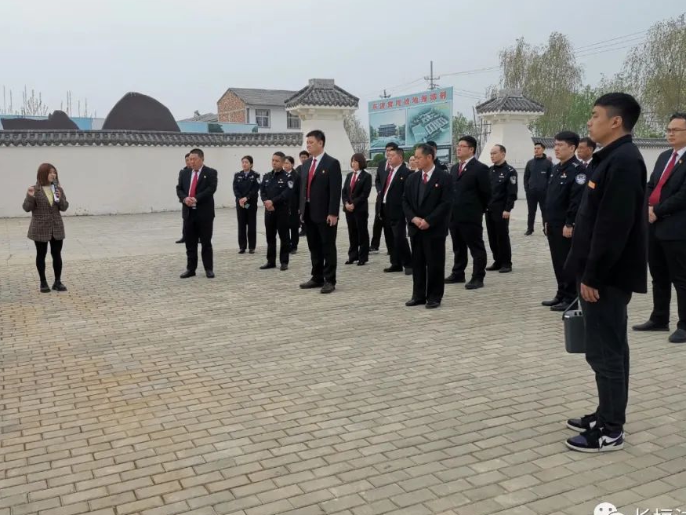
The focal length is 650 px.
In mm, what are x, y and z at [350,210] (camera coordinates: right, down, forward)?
(96, -648, 9056)

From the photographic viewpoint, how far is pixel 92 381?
4497 millimetres

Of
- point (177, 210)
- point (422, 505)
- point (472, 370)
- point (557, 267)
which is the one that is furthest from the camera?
point (177, 210)

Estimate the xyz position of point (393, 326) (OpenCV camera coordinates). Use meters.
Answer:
(0.44, 0.61, 5.82)

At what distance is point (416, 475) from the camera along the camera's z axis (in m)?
3.09

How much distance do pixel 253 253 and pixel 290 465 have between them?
735 cm

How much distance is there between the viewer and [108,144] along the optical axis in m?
16.9

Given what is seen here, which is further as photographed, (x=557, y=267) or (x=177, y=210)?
(x=177, y=210)

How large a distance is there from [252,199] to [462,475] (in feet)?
25.2

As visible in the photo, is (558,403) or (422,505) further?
(558,403)

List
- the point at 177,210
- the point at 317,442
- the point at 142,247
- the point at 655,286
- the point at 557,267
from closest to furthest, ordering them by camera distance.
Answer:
the point at 317,442 → the point at 655,286 → the point at 557,267 → the point at 142,247 → the point at 177,210

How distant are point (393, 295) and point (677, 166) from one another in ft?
9.97

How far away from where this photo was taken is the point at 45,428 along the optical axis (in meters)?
3.71

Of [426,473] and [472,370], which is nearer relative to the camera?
[426,473]

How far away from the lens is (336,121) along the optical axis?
710 inches

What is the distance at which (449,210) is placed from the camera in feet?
21.1

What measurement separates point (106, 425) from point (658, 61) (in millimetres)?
34005

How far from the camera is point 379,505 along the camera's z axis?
282cm

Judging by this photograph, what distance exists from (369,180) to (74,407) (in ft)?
19.3

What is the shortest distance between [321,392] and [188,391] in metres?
0.88

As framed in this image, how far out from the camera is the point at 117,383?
14.6 feet

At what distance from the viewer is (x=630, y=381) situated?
437 cm

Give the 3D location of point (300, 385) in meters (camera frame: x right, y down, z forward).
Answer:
(-0.28, 0.85, 4.37)
